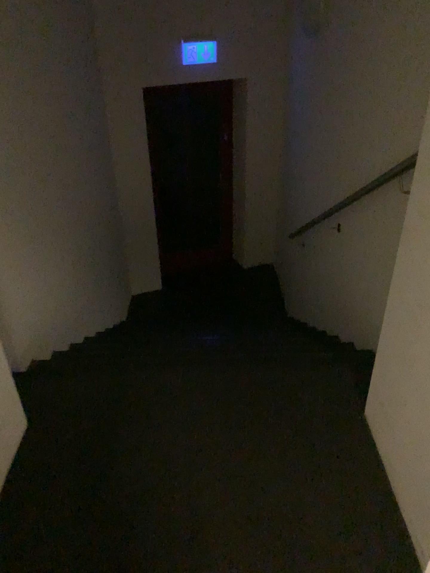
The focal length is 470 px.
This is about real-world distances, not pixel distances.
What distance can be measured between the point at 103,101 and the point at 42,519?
355 cm

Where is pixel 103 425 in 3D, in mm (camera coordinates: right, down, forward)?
(-402, 525, 1718)

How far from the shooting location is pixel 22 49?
2.27 m

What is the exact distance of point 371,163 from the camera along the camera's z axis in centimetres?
215

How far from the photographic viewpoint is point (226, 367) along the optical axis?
207 cm

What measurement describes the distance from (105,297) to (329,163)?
2.06 m

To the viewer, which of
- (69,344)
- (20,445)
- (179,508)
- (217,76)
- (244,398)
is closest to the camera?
(179,508)

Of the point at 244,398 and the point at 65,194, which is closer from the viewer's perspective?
the point at 244,398

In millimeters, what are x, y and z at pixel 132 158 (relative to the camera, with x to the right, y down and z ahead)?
(-775, -1149, 4492)

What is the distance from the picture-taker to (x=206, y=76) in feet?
14.4

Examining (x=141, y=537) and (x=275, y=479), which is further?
(x=275, y=479)

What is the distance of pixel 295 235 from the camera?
4.11 metres

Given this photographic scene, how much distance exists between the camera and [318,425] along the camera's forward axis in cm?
169

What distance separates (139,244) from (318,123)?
2439mm

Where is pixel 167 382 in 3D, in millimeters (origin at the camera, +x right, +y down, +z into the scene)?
(-187, 417, 1930)

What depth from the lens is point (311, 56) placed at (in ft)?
10.9

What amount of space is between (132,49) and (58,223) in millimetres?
2084

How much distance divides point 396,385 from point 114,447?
3.11 ft

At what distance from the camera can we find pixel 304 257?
376 centimetres

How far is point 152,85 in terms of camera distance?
4.21 m

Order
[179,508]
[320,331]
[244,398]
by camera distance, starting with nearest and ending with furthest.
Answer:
1. [179,508]
2. [244,398]
3. [320,331]

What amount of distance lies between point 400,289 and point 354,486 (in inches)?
25.2

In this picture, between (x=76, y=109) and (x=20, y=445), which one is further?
(x=76, y=109)
